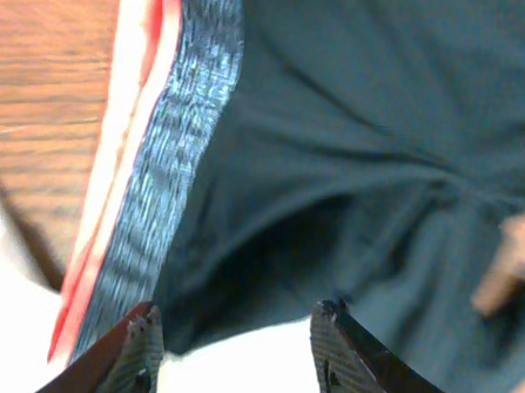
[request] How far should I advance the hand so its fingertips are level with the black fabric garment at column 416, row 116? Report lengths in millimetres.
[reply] 173 millimetres
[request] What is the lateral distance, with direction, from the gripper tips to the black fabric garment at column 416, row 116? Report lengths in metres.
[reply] right 0.118 metres
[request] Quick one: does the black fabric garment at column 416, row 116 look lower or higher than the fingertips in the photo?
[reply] higher
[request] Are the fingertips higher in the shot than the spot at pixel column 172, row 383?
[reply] yes
